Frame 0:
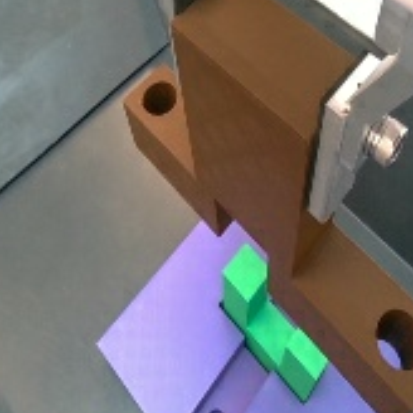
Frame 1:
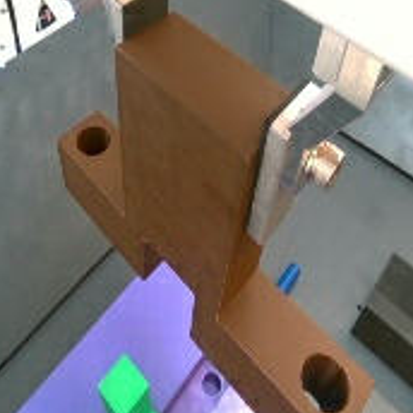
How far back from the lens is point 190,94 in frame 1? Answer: 13.0 cm
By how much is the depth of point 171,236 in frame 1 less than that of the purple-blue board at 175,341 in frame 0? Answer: 19.7 cm
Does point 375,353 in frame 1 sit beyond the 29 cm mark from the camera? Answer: yep
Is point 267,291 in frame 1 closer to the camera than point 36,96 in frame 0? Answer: yep
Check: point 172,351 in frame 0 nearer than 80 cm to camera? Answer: yep
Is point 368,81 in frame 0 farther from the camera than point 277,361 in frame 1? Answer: nope
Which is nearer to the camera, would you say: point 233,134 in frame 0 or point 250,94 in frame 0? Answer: point 250,94 in frame 0
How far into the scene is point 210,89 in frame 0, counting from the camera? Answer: 13.8 cm
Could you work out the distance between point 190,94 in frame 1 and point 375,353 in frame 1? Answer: 39.6 cm
